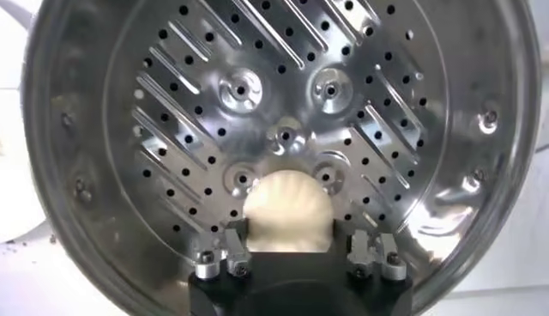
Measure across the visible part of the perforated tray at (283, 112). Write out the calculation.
Real span ≈ 29.2 cm
Edge pixels: (32, 157), (528, 157)
Apparent span = 528 − 32 = 496 px
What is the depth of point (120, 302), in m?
0.18
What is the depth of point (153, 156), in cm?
22.7
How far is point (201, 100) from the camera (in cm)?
21.9
